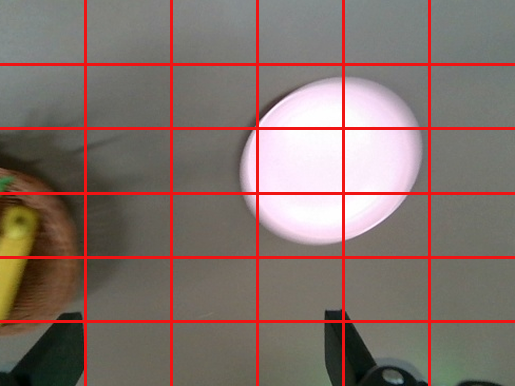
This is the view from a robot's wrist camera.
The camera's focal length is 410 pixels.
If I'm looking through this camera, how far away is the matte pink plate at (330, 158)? Approximately 48.1 cm.
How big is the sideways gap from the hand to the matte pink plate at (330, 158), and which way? Right by 13.1 cm.
